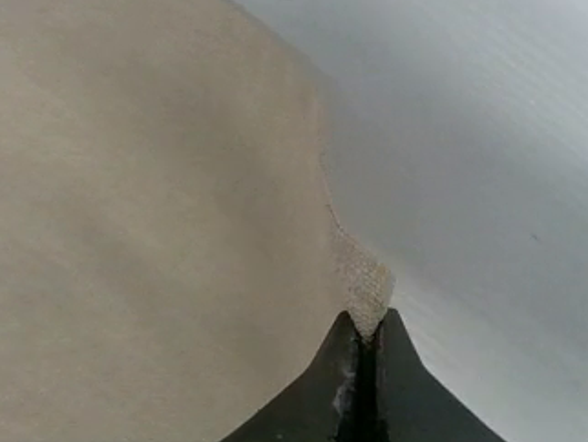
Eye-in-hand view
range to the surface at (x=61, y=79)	7.6 inches
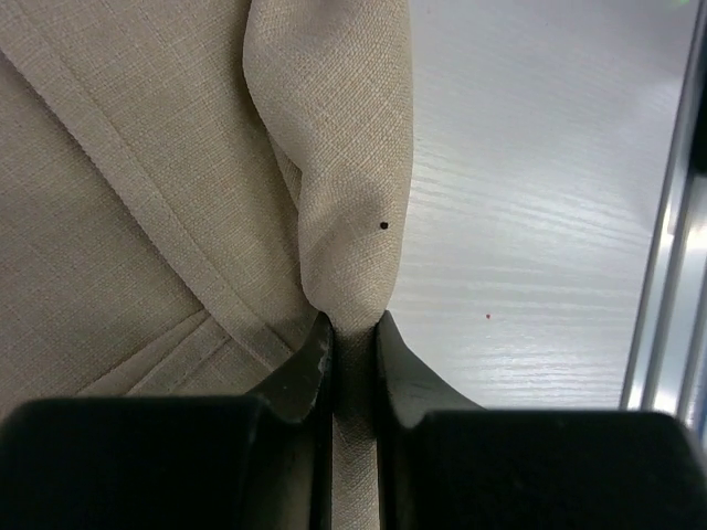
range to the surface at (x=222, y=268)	5.5 inches
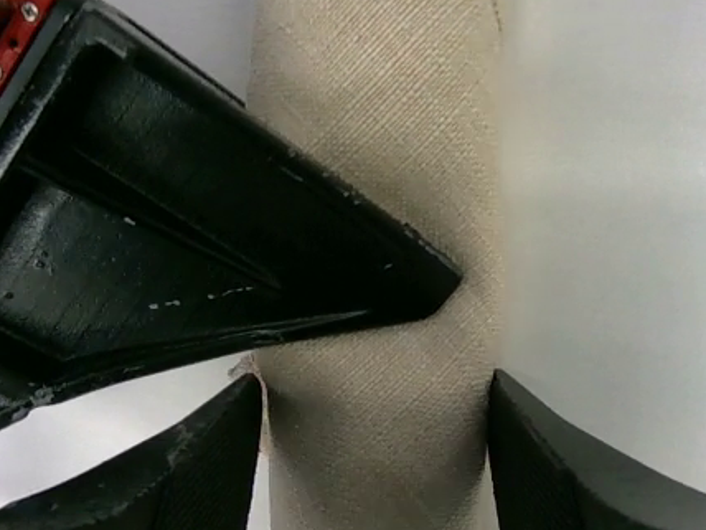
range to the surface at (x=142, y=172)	4.0 inches
